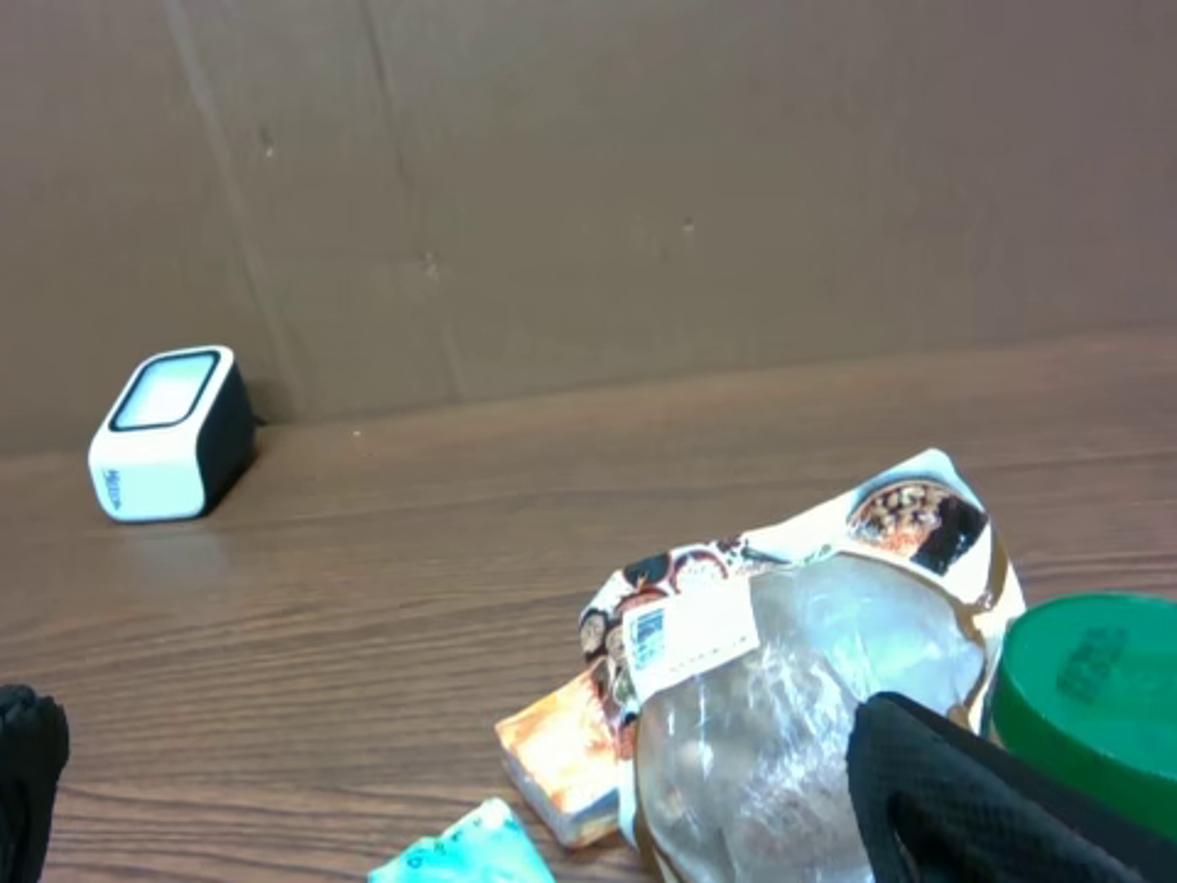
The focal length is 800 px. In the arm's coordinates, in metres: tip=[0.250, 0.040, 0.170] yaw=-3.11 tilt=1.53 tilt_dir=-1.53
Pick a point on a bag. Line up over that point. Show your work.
Bag: pixel (798, 712)
Where the gripper would land: below the image
Gap right in the image ≈ 0.071 m
Gap up in the image ≈ 0.098 m
Image right, in the arm's axes = (cos(yaw), sin(yaw)) = (cos(-3.11), sin(-3.11)) = (-1.000, -0.032)
Image up, in the arm's axes = (-sin(yaw), cos(yaw)) = (0.032, -1.000)
Move = gap right * image right + gap up * image up = 0.071 * (-1.000, -0.032) + 0.098 * (0.032, -1.000) = (-0.068, -0.100) m
Target = tip + move = (0.250, 0.040) + (-0.068, -0.100) = (0.182, -0.060) m
Length of the move = sqrt((-0.068)^2 + (-0.100)^2) = 0.121 m
Lined up before moving (within 0.02 m)? 0.121 >= 0.02, so no
